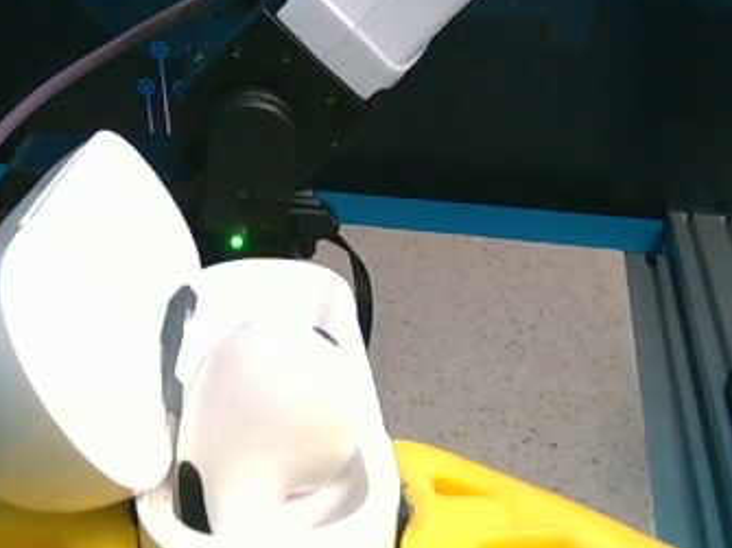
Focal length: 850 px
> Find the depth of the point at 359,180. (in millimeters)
801
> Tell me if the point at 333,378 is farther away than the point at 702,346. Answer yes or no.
No.
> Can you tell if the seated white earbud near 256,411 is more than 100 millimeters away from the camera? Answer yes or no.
No.
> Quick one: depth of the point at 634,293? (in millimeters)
679
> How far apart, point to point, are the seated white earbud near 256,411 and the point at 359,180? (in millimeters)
736
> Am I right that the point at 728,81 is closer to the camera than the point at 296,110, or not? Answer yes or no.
No.
